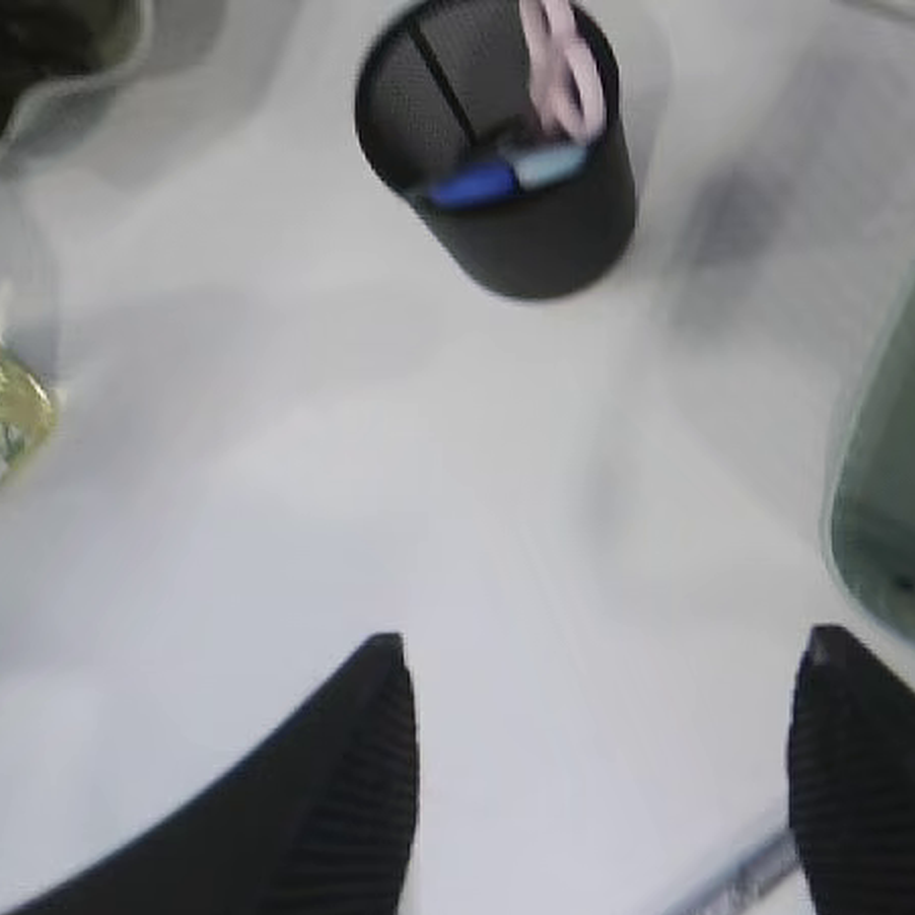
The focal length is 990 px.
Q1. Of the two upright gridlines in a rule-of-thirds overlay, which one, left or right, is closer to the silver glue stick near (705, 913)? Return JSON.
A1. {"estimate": "right"}

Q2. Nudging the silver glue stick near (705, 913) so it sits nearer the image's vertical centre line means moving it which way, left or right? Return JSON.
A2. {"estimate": "left"}

